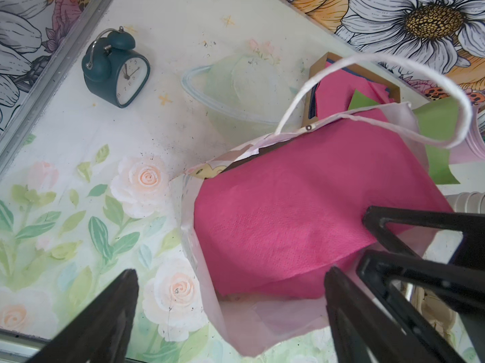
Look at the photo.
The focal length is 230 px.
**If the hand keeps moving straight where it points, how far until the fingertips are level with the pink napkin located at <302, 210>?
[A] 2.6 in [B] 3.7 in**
[B] 3.7 in

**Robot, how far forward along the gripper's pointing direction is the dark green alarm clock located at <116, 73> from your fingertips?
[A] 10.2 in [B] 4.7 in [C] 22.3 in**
[A] 10.2 in

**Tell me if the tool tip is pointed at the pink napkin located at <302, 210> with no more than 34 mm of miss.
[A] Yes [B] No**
[B] No

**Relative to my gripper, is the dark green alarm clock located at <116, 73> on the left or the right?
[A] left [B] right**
[A] left

